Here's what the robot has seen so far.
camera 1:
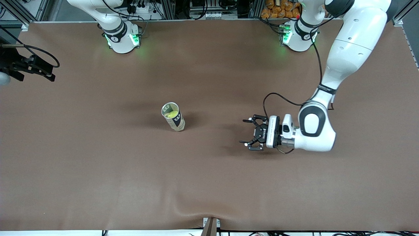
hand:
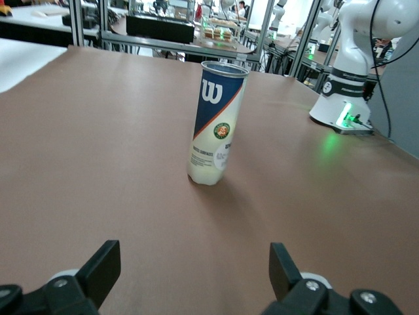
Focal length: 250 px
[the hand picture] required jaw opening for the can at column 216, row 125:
6.9cm
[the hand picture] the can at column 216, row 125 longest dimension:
21.4cm
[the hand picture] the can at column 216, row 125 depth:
41.8cm
